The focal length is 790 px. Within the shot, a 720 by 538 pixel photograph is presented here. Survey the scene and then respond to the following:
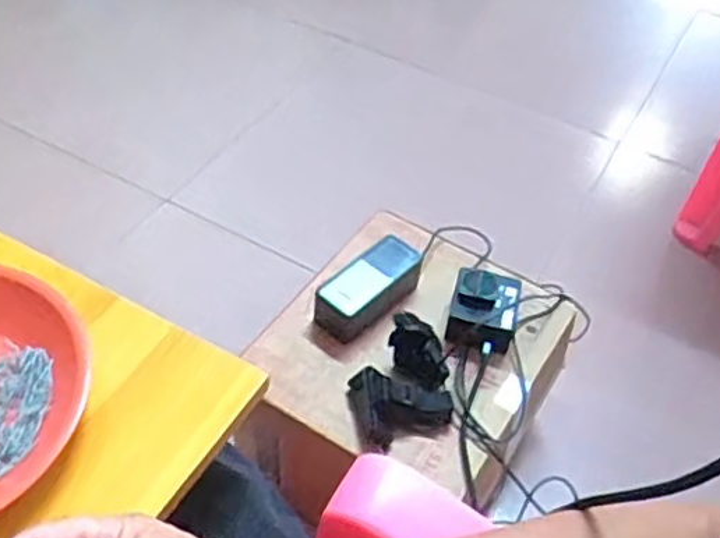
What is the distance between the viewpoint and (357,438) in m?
0.769

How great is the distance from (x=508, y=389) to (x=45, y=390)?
1.640 ft

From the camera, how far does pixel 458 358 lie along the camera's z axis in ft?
2.691

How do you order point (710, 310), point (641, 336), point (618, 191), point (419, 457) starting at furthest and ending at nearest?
point (618, 191) > point (710, 310) > point (641, 336) > point (419, 457)

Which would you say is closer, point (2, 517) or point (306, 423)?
point (2, 517)

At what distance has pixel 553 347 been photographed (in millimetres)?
894

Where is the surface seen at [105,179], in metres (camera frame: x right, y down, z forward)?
(-0.432, -0.153, 1.345)

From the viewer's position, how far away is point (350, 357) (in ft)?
2.758

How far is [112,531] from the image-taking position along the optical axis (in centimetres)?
36.4

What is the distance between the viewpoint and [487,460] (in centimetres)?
77.3

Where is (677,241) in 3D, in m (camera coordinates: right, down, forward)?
(0.554, -0.047, 1.366)

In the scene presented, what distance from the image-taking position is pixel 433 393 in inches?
31.18

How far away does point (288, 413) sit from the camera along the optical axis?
80.1 cm

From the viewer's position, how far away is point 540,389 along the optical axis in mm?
875

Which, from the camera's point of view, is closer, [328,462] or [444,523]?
[444,523]

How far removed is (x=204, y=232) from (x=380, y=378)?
621mm

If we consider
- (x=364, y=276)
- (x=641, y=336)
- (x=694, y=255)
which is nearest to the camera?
(x=364, y=276)

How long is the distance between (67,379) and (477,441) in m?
0.441

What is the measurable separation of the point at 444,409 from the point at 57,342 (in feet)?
1.356

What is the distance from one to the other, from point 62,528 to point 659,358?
101.3cm

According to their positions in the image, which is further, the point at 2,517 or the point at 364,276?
the point at 364,276

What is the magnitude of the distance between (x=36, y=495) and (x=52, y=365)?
0.081 meters

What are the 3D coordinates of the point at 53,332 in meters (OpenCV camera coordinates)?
(-0.192, 0.040, 0.493)
